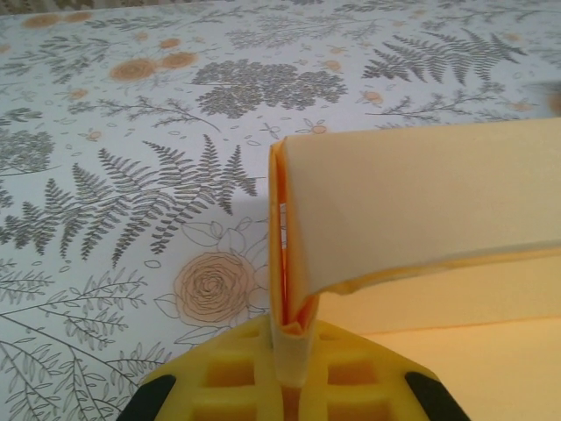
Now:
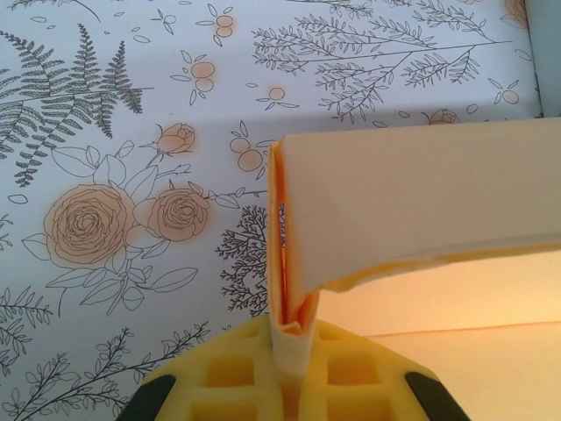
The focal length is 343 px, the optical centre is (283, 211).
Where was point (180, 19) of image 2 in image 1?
[283, 129]
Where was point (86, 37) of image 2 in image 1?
[209, 143]
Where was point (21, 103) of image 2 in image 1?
[158, 189]
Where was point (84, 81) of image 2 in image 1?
[208, 173]
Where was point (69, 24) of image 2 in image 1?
[197, 135]
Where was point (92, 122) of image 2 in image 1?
[215, 203]
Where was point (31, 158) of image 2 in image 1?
[164, 231]
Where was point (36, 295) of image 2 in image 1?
[165, 350]
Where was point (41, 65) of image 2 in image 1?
[175, 163]
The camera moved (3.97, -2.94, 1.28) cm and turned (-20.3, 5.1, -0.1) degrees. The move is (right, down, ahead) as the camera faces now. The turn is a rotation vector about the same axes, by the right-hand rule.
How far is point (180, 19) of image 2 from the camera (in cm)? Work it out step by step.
Match in image 1: (283, 129)
Lens distortion: small
Corrected for the turn = (283, 129) rotated by (20.3, -5.1, 0.1) degrees = (250, -19)
Parallax in x = 250 − 180 = 70 px
Pixels from centre = 250 − 283 = -33 px
Depth = (focal length × move right − pixels from centre × move ahead) / parallax = (343 × 3.97 − (-33) × 1.28) / 70 = (1361.71 − (-42.24)) / 70 = 1403.95 / 70 = 20.1 cm
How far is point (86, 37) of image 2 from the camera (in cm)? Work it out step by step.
Match in image 1: (209, 143)
Lens distortion: small
Corrected for the turn = (209, 143) rotated by (20.3, -5.1, 0.1) degrees = (162, -4)
Parallax in x = 162 − 86 = 76 px
Pixels from centre = 162 − 283 = -121 px
Depth = (focal length × move right − pixels from centre × move ahead) / parallax = (343 × 3.97 − (-121) × 1.28) / 76 = (1361.71 − (-154.88)) / 76 = 1516.59 / 76 = 20.0 cm
